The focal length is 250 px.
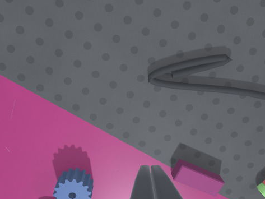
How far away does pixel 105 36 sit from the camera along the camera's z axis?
0.22 metres

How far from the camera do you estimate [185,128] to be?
0.25 m

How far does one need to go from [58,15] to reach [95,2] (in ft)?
0.11

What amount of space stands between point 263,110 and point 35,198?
0.26 meters

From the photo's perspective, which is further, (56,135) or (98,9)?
(56,135)

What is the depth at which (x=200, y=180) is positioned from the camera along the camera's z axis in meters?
0.25

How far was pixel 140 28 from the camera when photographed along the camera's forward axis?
22.0 cm

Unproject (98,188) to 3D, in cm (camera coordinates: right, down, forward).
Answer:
(-3.7, 9.6, 26.5)

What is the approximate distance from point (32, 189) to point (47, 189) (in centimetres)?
1.6

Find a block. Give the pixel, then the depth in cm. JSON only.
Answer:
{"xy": [197, 177], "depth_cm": 25.0}

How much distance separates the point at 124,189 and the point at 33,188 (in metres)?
0.10

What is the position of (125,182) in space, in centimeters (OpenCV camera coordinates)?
(-0.7, 8.9, 26.5)

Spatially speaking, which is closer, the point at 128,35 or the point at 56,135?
the point at 128,35

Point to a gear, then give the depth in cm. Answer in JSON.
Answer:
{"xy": [73, 187], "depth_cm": 24.0}

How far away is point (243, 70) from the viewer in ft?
0.77

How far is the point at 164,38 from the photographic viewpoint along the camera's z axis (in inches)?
8.78

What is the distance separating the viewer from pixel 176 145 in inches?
10.03

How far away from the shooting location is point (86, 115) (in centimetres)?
24.1
